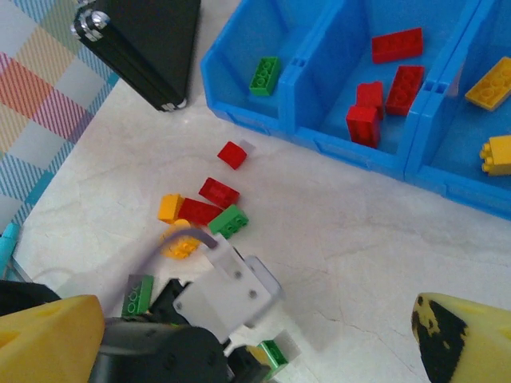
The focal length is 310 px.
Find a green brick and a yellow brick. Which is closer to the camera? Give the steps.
Green brick: at (263, 83), depth ≈ 50.5 cm
Yellow brick: at (496, 153), depth ≈ 32.1 cm
Comparison: 32.1 < 50.5
Answer: yellow brick
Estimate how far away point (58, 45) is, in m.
0.675
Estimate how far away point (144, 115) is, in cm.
64.2
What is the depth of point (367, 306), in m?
0.349
